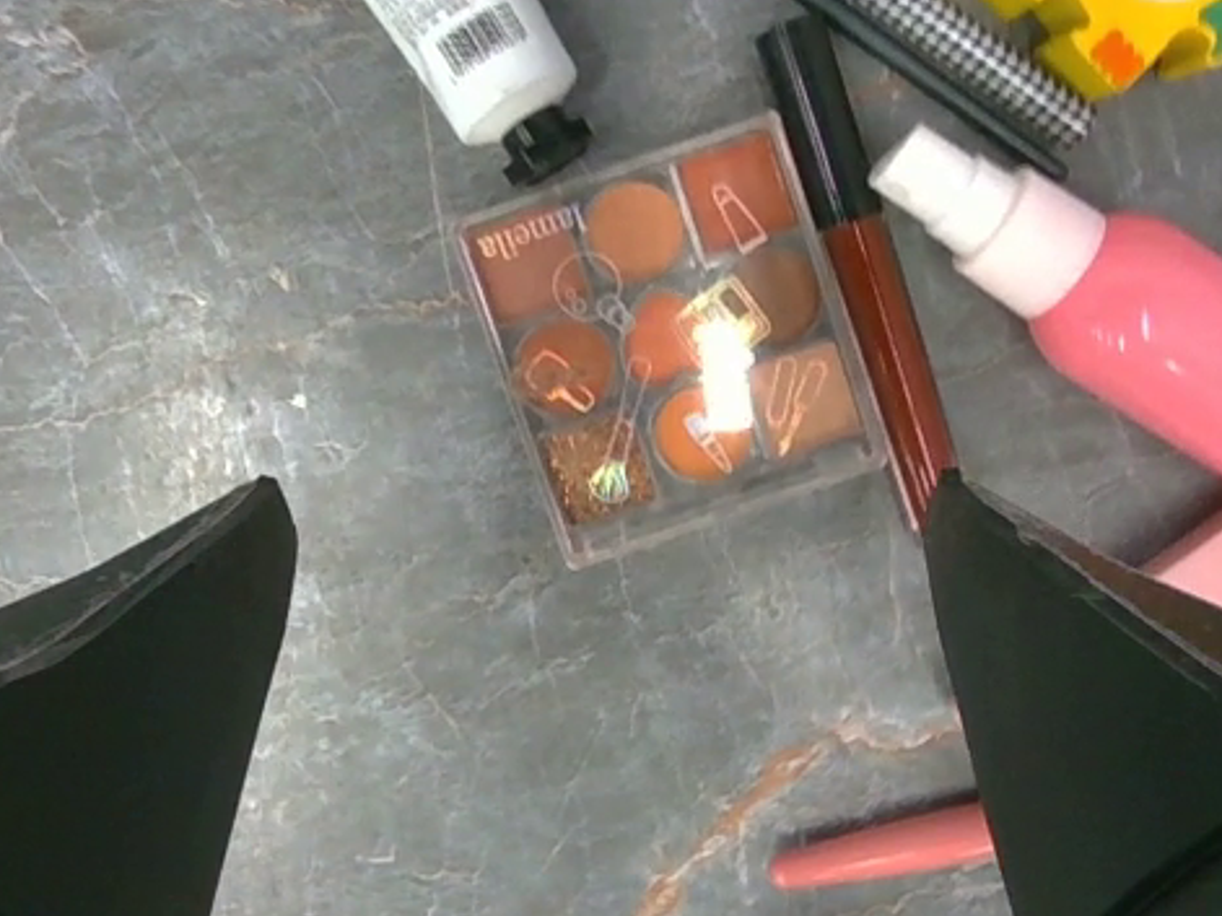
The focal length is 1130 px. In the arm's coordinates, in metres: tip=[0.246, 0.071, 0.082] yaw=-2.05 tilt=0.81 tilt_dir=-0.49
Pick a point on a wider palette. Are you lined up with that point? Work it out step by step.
Wider palette: pixel (660, 297)
Spot straight below the gripper: (609, 439)
Gap right in the image ≈ 0.010 m
Gap up in the image ≈ 0.027 m
Image right, in the arm's axes = (cos(yaw), sin(yaw)) = (cos(-2.05), sin(-2.05)) = (-0.461, -0.887)
Image up, in the arm's axes = (-sin(yaw), cos(yaw)) = (0.887, -0.461)
Move = gap right × image right + gap up × image up = 0.010 × (-0.461, -0.887) + 0.027 × (0.887, -0.461) = (0.019, -0.021) m
New position = tip + move = (0.246, 0.071) + (0.019, -0.021) = (0.265, 0.050) m
Length of the move = √(0.019² + (-0.021)²) = 0.028 m
Lined up (within 0.02 m)? 0.028 ≥ 0.02, so no
